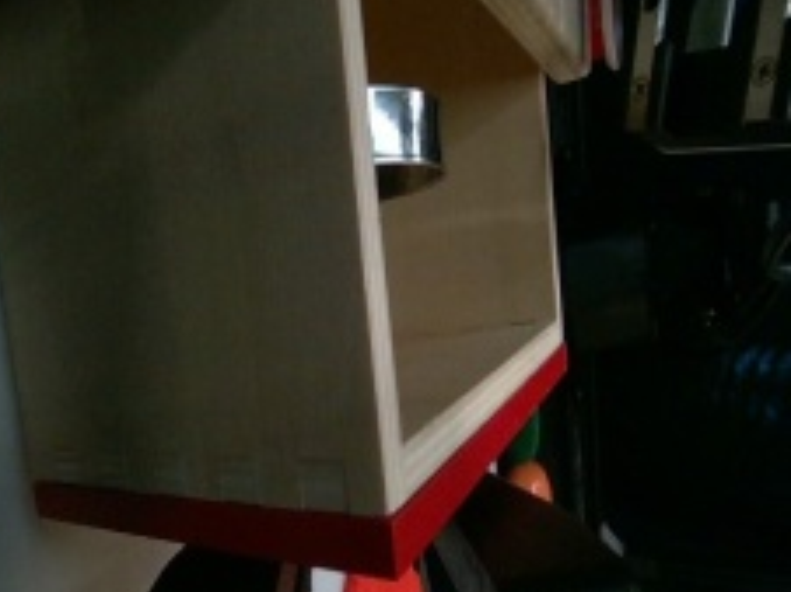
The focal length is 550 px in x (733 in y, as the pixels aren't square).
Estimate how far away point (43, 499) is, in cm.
10.4
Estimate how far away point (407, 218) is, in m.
0.155
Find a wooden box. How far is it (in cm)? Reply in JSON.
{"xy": [222, 334], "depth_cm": 7.6}
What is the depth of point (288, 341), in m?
0.071
